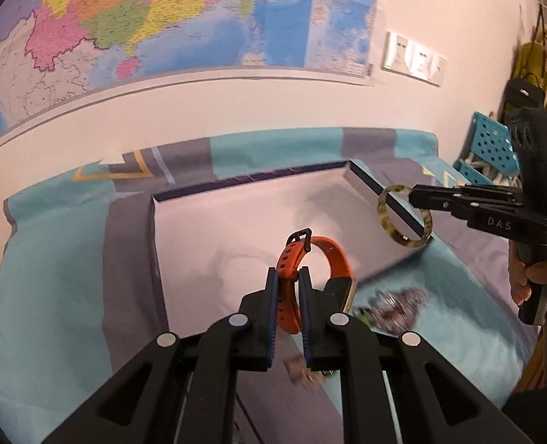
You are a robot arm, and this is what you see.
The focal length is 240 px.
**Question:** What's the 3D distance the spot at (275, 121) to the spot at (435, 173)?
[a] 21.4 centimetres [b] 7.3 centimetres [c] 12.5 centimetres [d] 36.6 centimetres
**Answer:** [d] 36.6 centimetres

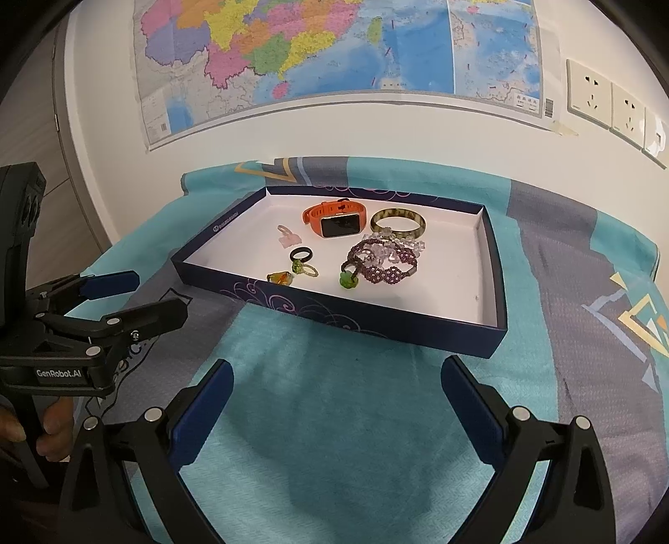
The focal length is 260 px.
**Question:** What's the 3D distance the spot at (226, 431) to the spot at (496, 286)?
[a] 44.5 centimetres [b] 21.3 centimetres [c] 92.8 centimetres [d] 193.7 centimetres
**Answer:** [b] 21.3 centimetres

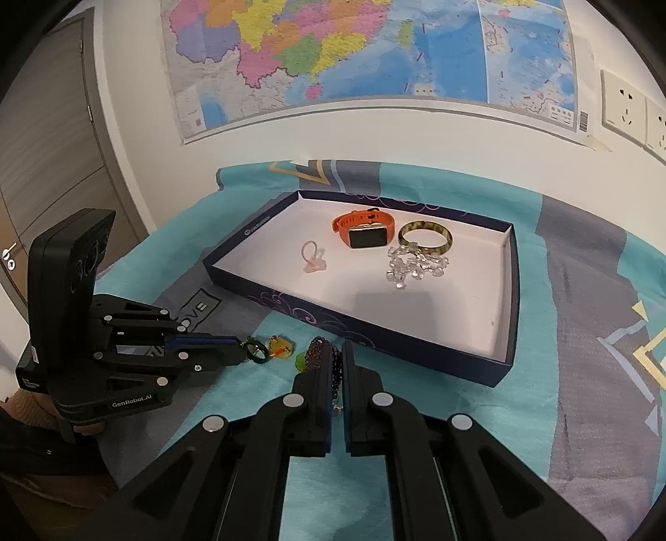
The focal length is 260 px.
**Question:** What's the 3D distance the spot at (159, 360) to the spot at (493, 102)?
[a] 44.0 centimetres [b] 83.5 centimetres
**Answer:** [a] 44.0 centimetres

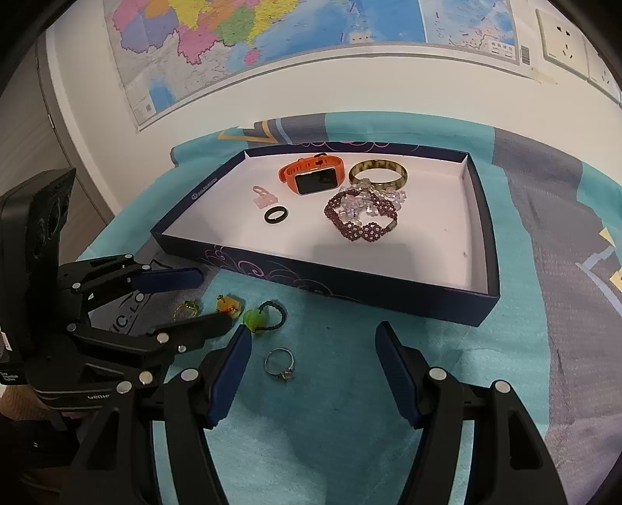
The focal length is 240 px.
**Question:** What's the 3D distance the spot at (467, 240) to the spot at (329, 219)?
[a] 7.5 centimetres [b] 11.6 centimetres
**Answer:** [b] 11.6 centimetres

